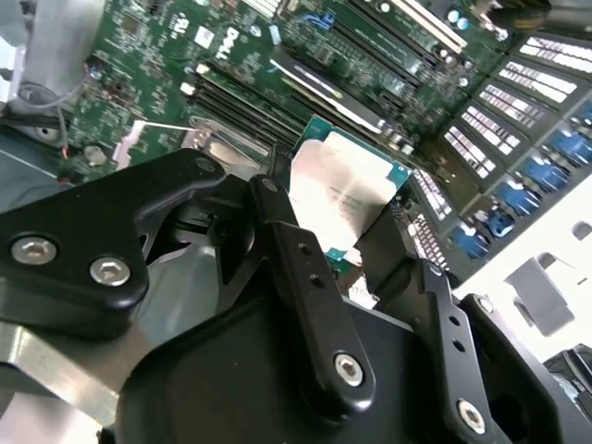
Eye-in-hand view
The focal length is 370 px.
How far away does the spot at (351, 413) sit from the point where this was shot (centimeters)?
approximately 6.0 cm
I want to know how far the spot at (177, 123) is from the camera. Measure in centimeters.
approximately 32.8 cm
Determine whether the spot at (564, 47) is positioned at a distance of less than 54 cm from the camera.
yes
